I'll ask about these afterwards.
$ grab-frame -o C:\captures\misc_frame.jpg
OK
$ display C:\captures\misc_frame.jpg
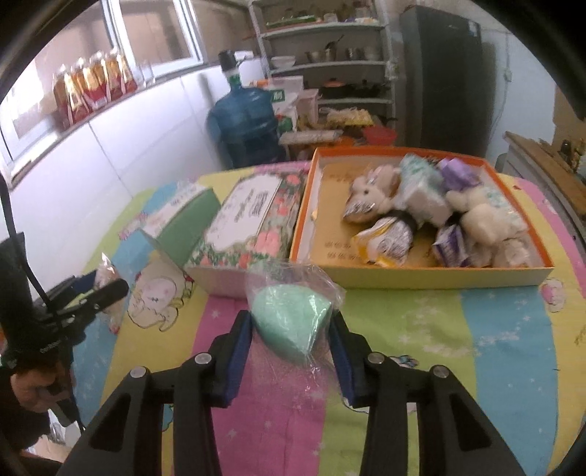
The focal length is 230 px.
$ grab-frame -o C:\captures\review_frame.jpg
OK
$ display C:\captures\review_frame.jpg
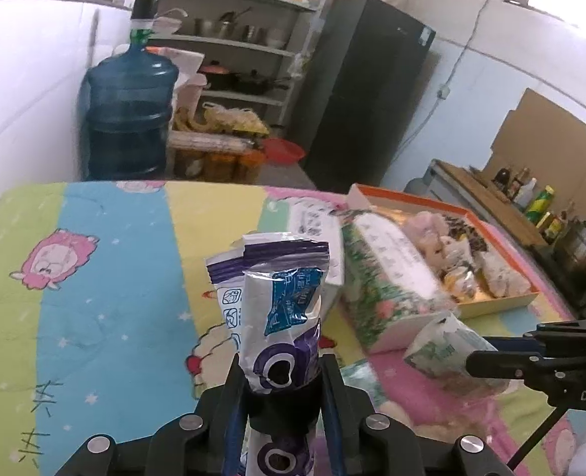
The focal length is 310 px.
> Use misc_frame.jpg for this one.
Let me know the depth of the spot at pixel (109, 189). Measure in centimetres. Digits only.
41.0
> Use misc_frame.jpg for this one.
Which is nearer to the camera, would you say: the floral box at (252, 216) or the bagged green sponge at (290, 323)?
bagged green sponge
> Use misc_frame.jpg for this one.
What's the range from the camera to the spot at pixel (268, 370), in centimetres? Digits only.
12.6
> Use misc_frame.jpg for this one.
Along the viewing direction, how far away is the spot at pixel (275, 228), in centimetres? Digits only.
19.1
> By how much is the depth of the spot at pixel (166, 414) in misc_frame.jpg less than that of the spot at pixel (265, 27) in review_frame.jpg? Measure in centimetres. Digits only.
165.6
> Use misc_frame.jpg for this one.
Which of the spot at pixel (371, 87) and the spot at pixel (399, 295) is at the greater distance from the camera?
spot at pixel (371, 87)
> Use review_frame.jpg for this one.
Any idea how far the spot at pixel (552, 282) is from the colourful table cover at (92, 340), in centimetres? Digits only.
121.7
